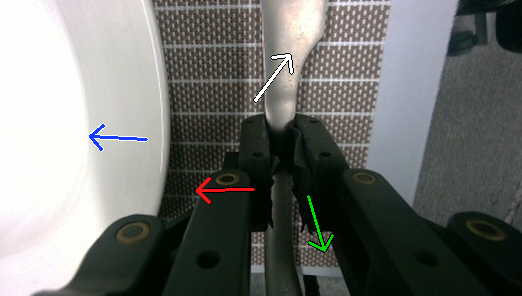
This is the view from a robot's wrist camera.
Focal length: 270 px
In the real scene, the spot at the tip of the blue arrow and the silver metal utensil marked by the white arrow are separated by 8.0 centimetres, point to point.
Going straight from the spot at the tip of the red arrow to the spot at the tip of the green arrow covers 6.8 centimetres.
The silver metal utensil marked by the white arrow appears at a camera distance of 9.0 centimetres.
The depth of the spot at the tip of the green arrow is 13.2 centimetres.
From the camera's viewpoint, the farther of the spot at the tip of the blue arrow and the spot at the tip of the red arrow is the spot at the tip of the red arrow.
